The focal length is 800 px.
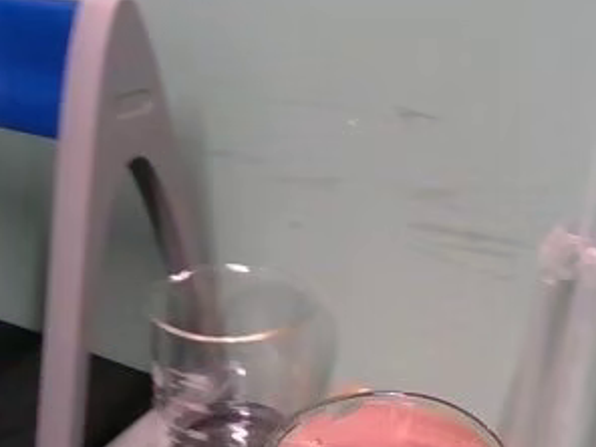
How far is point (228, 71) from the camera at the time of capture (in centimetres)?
46.7

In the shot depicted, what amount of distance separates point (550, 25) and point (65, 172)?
239 mm

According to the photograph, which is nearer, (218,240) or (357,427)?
(357,427)

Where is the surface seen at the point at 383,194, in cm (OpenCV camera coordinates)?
(4.8, -1.6, 43.9)

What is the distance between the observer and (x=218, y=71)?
470mm

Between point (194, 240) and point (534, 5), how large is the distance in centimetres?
23.0

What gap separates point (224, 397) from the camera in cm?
40.9

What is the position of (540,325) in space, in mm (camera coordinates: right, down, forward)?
(128, 54, 409)

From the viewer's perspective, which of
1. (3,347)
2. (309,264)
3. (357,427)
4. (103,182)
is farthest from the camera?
(3,347)

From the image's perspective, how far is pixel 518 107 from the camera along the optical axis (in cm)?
38.6

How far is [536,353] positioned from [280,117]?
19.3 centimetres

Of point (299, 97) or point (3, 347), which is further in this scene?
point (3, 347)

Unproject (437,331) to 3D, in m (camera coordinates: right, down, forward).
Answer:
(0.080, 0.061, 0.445)

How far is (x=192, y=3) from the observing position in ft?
1.53

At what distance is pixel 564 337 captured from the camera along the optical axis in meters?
0.40

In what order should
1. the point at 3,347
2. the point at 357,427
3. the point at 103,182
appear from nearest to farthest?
the point at 357,427
the point at 103,182
the point at 3,347

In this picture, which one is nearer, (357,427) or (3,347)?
(357,427)

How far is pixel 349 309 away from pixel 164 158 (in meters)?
0.14

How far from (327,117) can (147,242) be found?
0.542 feet

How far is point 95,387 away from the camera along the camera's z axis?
55.6 centimetres

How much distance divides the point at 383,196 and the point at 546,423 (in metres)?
0.15

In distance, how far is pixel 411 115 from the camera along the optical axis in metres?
0.42

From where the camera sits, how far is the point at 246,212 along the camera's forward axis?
1.607 ft
